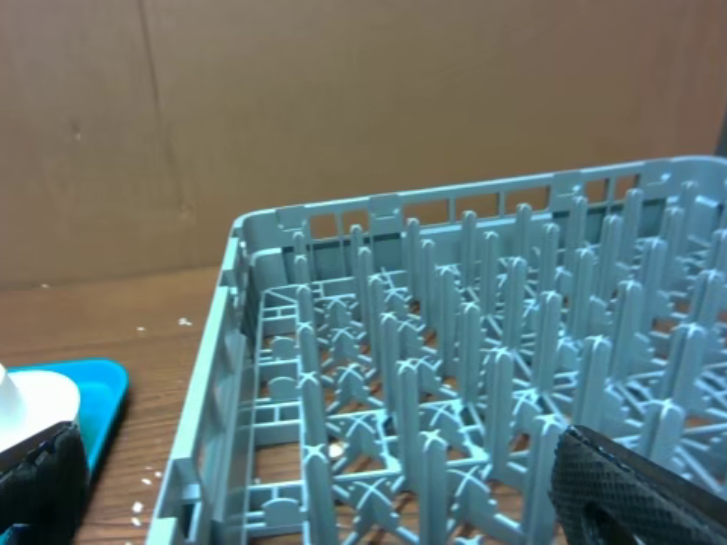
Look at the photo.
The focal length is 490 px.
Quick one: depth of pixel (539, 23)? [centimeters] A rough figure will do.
approx. 55cm
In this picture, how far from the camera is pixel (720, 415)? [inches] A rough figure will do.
approx. 13in
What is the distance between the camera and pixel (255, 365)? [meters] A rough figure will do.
approx. 0.40m
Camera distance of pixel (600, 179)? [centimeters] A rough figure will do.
approx. 52cm
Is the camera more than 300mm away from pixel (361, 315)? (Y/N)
Y
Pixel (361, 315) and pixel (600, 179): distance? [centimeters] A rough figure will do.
approx. 28cm
